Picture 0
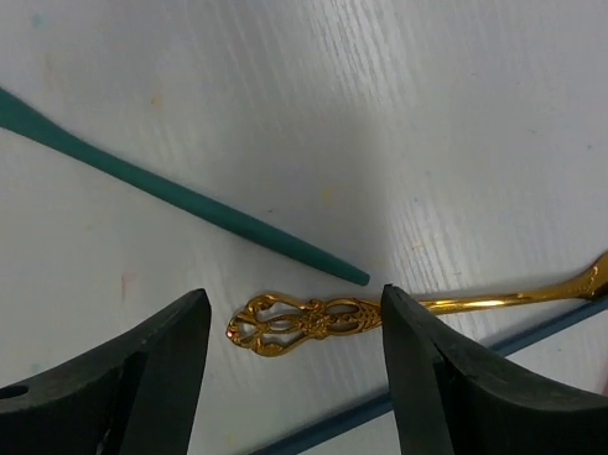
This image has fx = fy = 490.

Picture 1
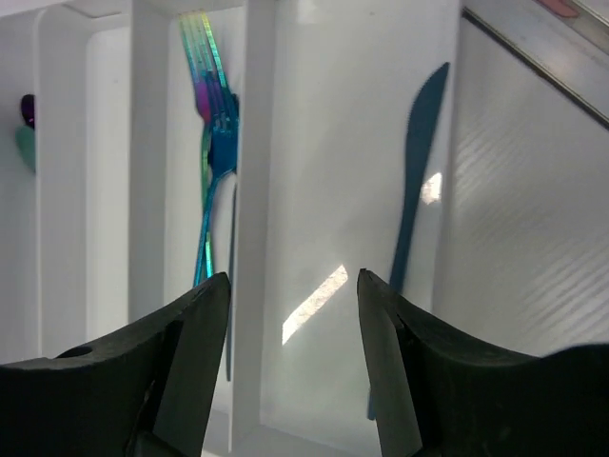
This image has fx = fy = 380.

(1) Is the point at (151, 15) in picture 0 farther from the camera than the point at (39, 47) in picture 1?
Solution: No.
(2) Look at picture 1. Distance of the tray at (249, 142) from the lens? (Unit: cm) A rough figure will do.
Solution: ~20 cm.
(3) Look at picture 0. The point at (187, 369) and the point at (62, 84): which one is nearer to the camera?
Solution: The point at (187, 369).
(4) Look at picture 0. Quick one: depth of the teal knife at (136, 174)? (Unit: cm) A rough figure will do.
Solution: ~18 cm.
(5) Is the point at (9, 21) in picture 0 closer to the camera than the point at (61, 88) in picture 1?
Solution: Yes.
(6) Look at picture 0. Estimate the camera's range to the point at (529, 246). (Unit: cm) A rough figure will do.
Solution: ~18 cm.
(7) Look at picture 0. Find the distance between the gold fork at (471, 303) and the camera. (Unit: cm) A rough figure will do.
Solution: ~18 cm.
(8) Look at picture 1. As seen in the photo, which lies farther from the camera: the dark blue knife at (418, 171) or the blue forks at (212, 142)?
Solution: The blue forks.
